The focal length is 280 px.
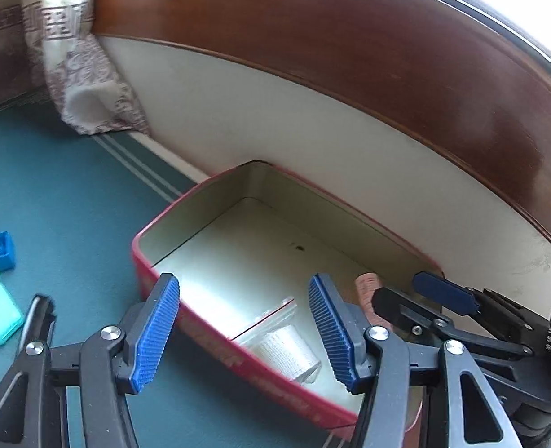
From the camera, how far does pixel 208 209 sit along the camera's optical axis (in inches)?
10.40

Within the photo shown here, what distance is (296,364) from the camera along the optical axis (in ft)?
0.534

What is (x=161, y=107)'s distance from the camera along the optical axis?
0.321 metres

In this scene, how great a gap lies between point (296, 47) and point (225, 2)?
0.088 m

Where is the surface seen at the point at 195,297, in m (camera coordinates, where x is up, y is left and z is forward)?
(-0.063, 0.066, 0.219)

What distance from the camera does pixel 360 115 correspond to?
21.0 cm

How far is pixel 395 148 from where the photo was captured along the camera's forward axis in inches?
8.27

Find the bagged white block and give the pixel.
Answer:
[283, 345]

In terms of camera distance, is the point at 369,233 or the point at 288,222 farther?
the point at 288,222

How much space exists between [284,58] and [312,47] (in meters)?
0.029

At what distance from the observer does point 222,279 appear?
9.37 inches

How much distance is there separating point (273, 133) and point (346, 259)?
152 millimetres

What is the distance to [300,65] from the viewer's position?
0.203 metres

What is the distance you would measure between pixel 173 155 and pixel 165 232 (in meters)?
0.165

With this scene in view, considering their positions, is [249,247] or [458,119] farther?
[249,247]

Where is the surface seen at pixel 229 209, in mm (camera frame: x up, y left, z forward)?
(16, 50, 300)

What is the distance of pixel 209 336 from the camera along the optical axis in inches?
6.58
